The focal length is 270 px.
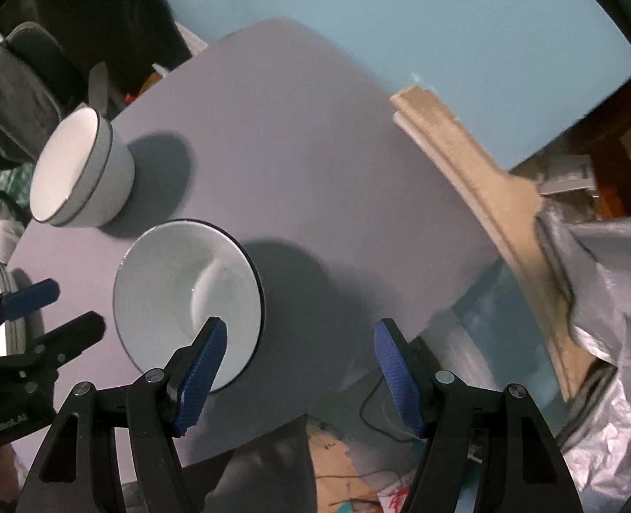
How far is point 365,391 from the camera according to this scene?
82.2 cm

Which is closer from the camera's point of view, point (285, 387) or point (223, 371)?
point (223, 371)

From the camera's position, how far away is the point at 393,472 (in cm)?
76.6

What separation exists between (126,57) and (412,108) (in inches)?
41.48

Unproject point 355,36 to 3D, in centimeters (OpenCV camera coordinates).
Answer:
(4.3, -21.6, 19.8)

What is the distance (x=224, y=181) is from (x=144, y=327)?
5.35 inches

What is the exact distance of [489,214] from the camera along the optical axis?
0.17 meters

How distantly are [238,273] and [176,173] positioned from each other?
123 millimetres

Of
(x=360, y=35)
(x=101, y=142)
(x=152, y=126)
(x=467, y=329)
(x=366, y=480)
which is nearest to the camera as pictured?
(x=101, y=142)

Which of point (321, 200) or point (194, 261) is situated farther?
point (321, 200)

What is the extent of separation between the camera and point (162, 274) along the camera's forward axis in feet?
0.57

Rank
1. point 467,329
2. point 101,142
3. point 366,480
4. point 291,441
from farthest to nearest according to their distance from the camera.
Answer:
1. point 366,480
2. point 467,329
3. point 291,441
4. point 101,142

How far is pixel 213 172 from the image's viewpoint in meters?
0.22

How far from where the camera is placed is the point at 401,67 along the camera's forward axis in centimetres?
18.8

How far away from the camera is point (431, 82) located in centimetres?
17.2

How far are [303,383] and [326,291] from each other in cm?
7.4

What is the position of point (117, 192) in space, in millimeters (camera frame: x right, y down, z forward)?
(-175, -57, 187)

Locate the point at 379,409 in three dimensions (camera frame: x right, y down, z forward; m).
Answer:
(0.227, 0.527, 0.806)

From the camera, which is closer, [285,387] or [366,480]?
[285,387]

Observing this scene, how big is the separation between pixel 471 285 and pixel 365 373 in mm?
113

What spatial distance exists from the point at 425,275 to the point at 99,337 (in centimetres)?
22.4

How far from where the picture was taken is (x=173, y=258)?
175 mm

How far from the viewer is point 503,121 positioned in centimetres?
13.8
